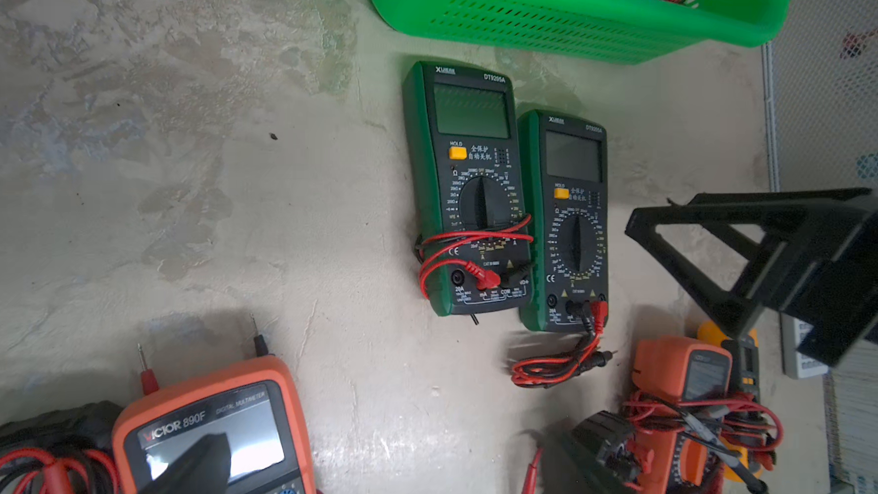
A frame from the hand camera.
(1) Moving the orange multimeter at (243, 404) and the green multimeter at (563, 144) only sideways so that one eclipses the other as seen from the camera, which does the eclipsing, the green multimeter at (563, 144) or the orange multimeter at (243, 404)?
Solution: the orange multimeter
(2) Switching this landscape shot to portrait by rotating it 90 degrees to the right, is the orange multimeter at (243, 404) above or below the green multimeter at (563, 144)?
Solution: above
(3) To make space for a caption beside the green multimeter at (563, 144), away from the orange multimeter at (243, 404), should the image be padded on the right or left edge?
Solution: right
